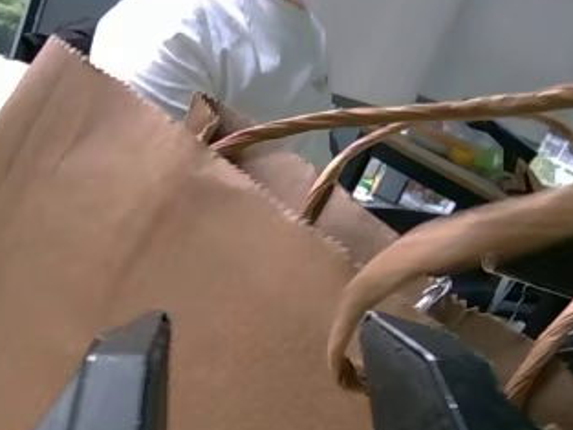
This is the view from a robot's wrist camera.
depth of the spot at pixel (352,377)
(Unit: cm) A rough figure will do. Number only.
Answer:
13
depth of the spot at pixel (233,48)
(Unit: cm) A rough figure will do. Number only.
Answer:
91
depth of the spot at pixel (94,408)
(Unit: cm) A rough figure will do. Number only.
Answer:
7
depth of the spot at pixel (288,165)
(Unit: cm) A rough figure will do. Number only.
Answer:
20
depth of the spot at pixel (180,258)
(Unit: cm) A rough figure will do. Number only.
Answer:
16
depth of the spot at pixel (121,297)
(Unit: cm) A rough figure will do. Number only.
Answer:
17
